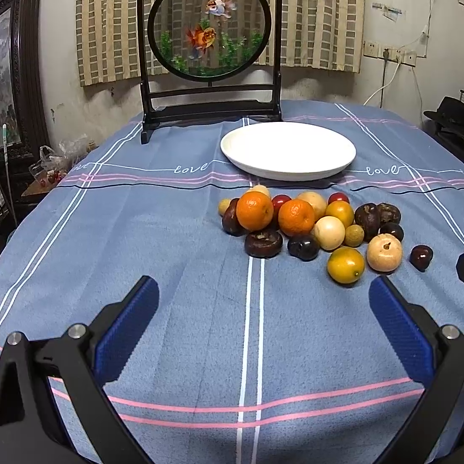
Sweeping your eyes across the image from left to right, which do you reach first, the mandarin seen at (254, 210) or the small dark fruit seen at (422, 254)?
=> the mandarin
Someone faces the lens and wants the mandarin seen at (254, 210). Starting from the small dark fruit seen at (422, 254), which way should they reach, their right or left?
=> right
